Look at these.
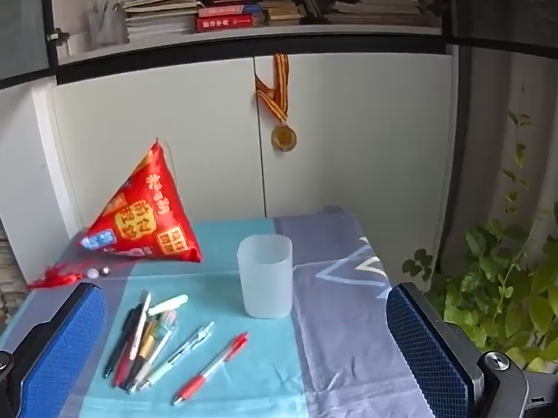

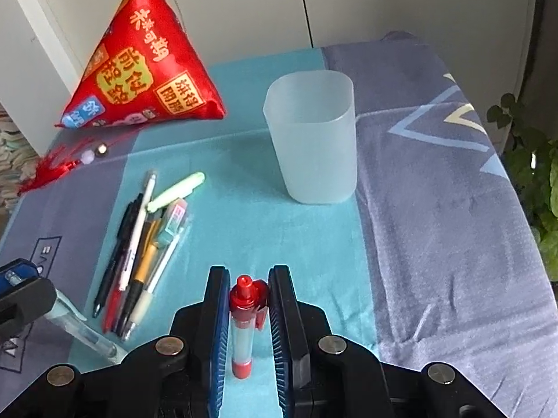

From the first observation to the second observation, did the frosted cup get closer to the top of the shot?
yes

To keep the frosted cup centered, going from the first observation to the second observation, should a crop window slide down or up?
up

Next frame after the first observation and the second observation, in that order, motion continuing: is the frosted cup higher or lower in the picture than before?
higher

